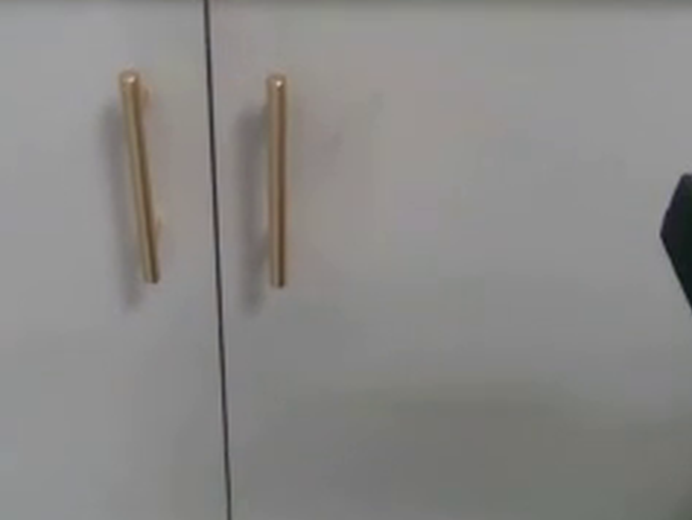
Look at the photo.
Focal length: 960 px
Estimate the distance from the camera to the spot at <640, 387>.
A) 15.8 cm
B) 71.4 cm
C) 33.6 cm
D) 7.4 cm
B
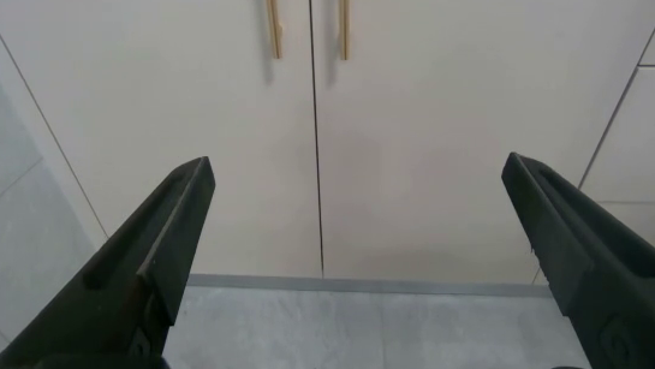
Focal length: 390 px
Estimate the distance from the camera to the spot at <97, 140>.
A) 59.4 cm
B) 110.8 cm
A
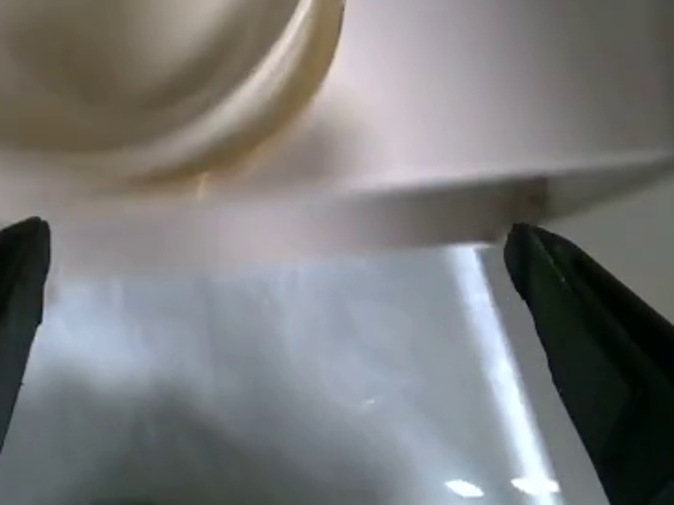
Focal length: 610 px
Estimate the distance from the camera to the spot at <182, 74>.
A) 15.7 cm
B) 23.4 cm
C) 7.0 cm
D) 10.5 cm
B
